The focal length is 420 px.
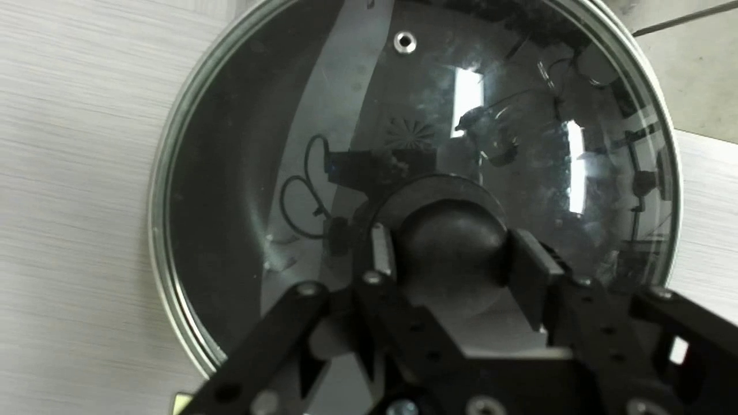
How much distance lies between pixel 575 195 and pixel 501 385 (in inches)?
6.25

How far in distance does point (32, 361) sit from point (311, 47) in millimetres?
329

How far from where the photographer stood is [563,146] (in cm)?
21.2

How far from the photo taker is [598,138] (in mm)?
213

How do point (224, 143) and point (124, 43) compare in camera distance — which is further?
point (124, 43)

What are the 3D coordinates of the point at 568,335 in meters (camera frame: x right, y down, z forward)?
(0.049, 0.032, 0.106)

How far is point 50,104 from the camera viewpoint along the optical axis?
0.925ft

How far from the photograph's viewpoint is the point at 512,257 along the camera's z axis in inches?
6.33

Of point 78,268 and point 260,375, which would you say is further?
point 78,268

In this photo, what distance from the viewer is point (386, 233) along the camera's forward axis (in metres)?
0.16

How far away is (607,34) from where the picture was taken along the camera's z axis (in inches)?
7.81

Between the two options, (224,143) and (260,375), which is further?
(224,143)

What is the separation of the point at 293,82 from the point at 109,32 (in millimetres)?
159

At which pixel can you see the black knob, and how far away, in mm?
[452, 230], 161 mm

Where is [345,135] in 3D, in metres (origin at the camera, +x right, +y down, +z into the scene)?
(-0.013, -0.036, 0.206)

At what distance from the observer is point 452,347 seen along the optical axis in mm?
91

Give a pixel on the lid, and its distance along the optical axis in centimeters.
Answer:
(242, 172), 21.0 centimeters

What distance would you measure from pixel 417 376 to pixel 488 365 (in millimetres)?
19

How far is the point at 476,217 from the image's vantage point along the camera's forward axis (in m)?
0.16
